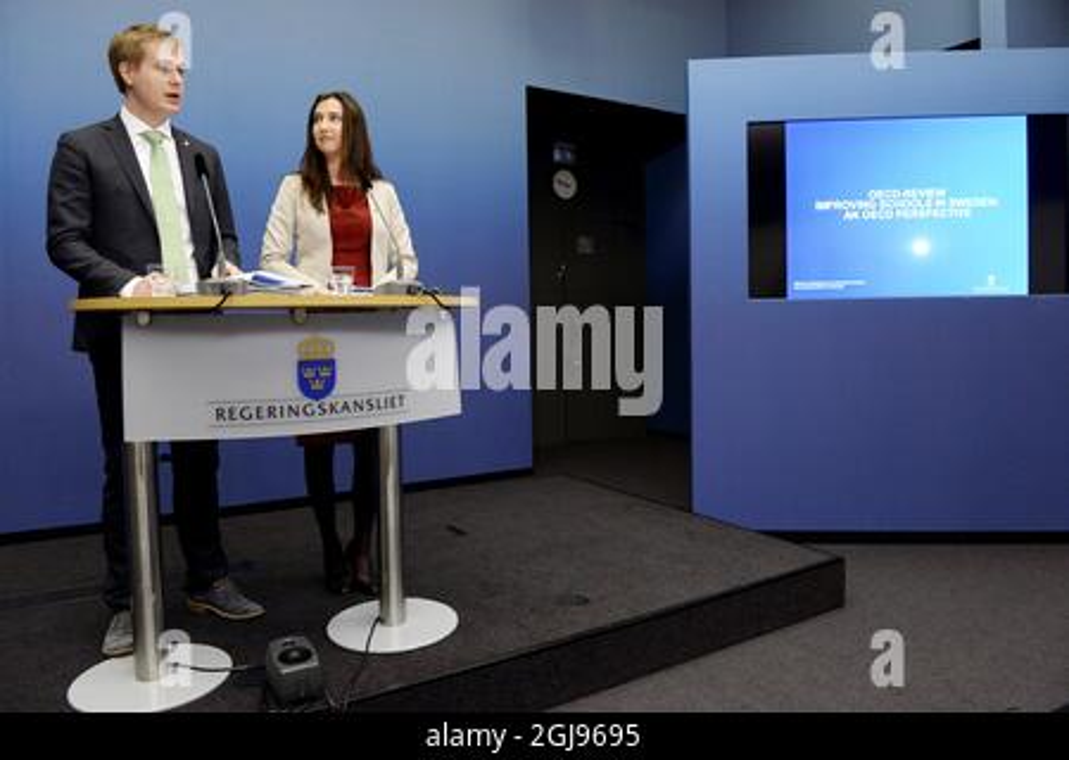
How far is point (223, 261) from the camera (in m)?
1.435
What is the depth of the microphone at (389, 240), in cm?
215.6
